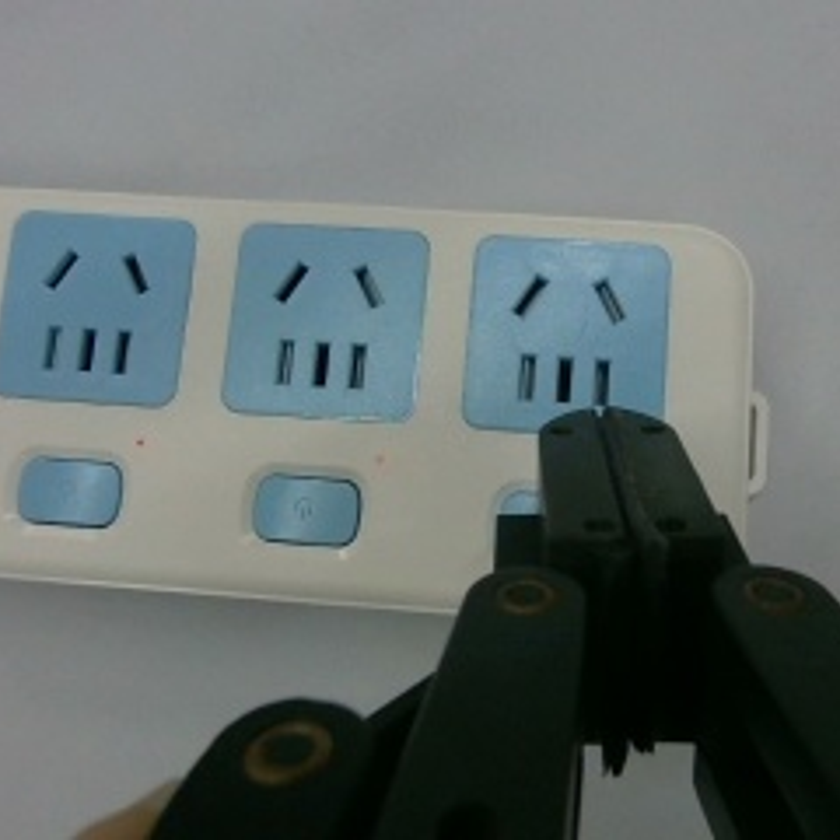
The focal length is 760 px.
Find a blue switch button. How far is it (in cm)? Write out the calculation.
Location: (306, 516)
Edges: (257, 506), (358, 515)
Size in the image = sqrt((358 - 257)^2 + (515 - 506)^2) = 101 px
True size ≈ 1.7 cm
Depth = focal length * true size / size in the image = 760 * 1.7 / 101 = 12.8 cm
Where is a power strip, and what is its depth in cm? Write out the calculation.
Location: (187, 393)
Edges: (274, 596), (297, 205)
Size in the image = sqrt((297 - 274)^2 + (596 - 205)^2) = 392 px
True size ≈ 6.9 cm
Depth = focal length * true size / size in the image = 760 * 6.9 / 392 = 13.4 cm
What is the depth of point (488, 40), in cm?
17.2
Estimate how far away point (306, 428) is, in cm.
13.0
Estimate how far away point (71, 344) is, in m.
0.133
